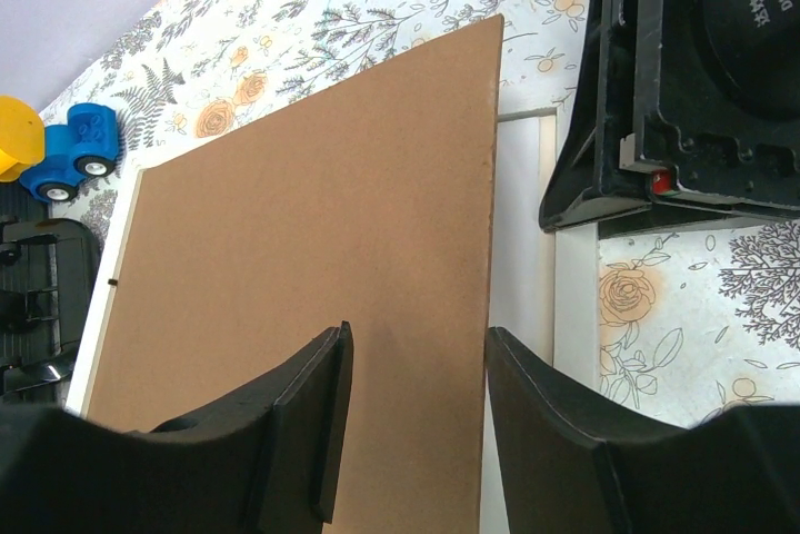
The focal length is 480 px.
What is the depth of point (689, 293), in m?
0.216
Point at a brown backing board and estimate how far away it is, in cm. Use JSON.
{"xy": [312, 223], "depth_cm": 23.6}
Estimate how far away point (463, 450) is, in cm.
17.8
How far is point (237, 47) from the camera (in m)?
0.386
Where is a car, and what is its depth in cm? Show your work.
Location: (83, 149)
Edge pixels: (28, 189), (116, 120)
Apparent span = sqrt((116 - 28)^2 + (189 - 120)^2) = 112 px
Real span ≈ 9.3 cm
Depth = focal length * real span / apparent span = 480 * 9.3 / 112 = 39.9 cm
